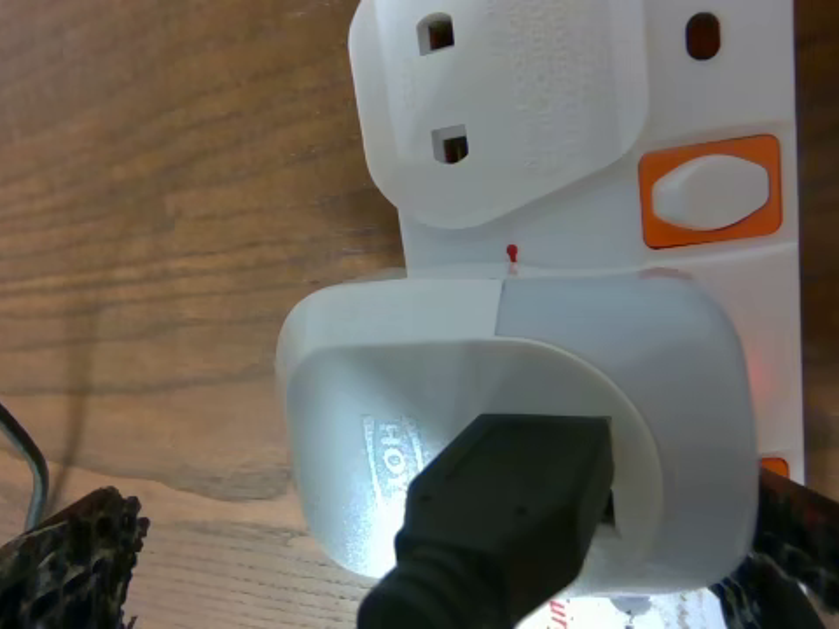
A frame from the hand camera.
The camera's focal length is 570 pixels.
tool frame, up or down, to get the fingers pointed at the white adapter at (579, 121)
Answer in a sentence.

To aim directly at the white adapter at (579, 121), the end effector must shift, in its own frame, up.

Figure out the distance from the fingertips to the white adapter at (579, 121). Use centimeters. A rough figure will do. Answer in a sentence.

The white adapter at (579, 121) is located 7 cm from the end effector's fingertips.

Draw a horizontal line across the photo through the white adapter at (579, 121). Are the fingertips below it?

Yes.

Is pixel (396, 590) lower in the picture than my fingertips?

Yes.

